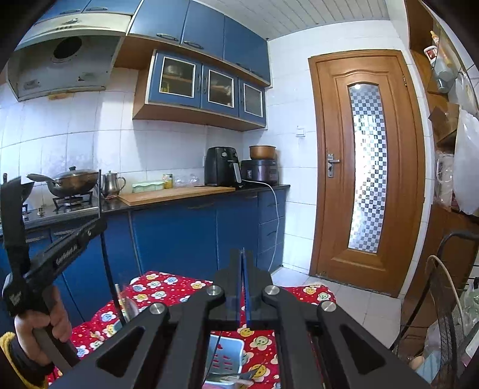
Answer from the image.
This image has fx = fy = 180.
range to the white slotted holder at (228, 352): 205 millimeters
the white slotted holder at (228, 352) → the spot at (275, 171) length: 1404 millimeters
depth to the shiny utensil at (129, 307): 216 millimeters
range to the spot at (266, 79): 1377 millimeters
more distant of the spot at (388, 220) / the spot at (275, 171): the spot at (275, 171)
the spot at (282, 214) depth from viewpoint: 1560 millimeters
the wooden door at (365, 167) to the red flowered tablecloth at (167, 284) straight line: 1370 millimeters
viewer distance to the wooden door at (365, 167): 1076 millimeters
